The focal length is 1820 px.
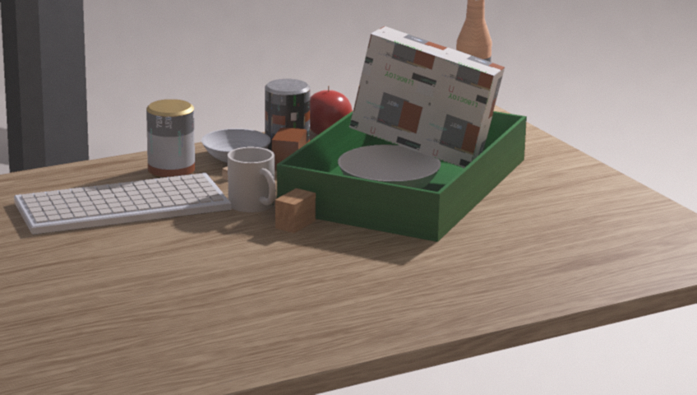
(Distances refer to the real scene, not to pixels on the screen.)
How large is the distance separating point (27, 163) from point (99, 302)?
2038 millimetres

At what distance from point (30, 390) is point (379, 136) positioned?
2.782 ft

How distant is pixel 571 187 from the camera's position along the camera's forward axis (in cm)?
284.7

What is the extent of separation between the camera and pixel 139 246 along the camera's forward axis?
2.600 meters

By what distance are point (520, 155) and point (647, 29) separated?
3541 mm

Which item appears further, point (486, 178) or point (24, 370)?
point (486, 178)

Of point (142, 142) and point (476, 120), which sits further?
point (142, 142)

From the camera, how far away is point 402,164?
9.384ft

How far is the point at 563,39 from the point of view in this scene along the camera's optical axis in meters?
6.214

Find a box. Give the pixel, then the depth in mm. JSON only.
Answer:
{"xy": [426, 96], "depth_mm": 2793}

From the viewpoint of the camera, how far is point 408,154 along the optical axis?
9.389 feet

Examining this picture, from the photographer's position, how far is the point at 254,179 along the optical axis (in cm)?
270.8

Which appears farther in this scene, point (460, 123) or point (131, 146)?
point (131, 146)

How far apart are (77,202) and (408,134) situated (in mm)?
520

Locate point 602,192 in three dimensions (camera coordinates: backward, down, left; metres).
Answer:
(-2.830, -0.008, -0.395)

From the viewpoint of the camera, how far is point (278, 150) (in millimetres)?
2877

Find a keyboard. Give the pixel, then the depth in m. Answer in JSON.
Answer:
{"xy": [120, 203], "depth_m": 2.712}

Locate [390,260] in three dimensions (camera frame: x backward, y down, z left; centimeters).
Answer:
(-257.0, 8.9, -5.9)

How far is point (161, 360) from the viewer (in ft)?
7.441
